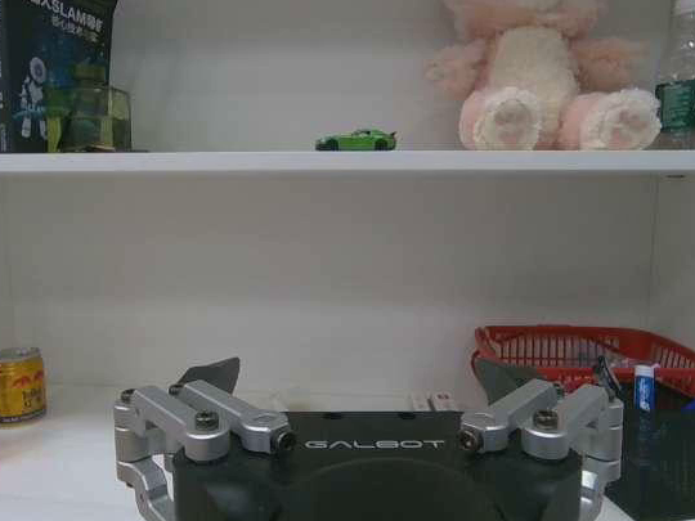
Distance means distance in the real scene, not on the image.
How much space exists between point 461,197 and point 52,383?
0.69m

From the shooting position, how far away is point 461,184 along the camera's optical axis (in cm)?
71.8

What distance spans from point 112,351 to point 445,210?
553 millimetres

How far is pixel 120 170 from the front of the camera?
0.50m

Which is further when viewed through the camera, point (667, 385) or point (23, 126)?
point (23, 126)

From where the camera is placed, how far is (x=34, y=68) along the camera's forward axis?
1.917 ft

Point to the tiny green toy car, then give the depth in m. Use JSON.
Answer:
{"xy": [357, 138], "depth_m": 0.504}

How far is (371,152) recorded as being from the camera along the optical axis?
0.48 meters

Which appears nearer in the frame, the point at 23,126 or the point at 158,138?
the point at 23,126

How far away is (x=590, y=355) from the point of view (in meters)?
0.72

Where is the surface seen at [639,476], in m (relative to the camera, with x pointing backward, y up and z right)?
(-0.482, -0.203, 0.273)

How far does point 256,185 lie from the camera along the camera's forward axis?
734mm

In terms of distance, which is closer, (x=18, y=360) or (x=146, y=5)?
(x=18, y=360)

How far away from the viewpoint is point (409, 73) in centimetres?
70.0

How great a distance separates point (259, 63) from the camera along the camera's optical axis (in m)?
0.71

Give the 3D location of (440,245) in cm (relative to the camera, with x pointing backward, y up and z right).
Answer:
(-73.1, 2.2, 13.3)

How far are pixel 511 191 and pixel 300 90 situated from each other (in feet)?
1.08

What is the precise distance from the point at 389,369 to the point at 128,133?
1.606 feet
